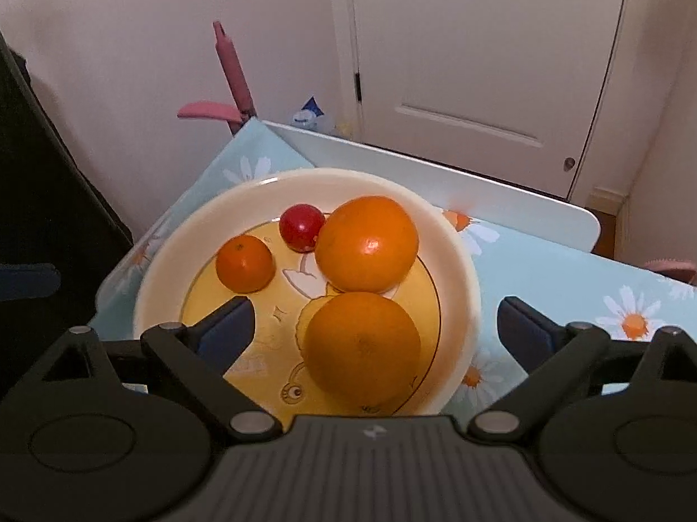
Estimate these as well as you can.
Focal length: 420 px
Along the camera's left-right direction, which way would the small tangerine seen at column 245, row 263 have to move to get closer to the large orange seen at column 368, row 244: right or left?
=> right
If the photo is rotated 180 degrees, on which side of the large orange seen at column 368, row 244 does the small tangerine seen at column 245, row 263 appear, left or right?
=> right
